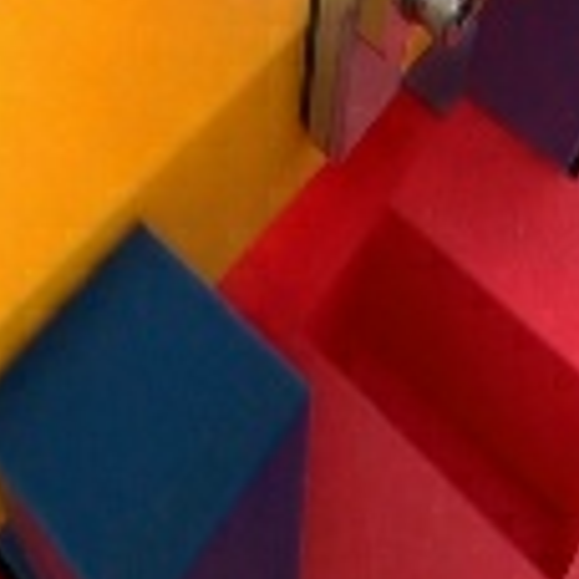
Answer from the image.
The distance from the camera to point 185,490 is 9 centimetres.
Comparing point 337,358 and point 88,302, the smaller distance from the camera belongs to point 88,302.
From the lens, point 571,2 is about 17 centimetres away.
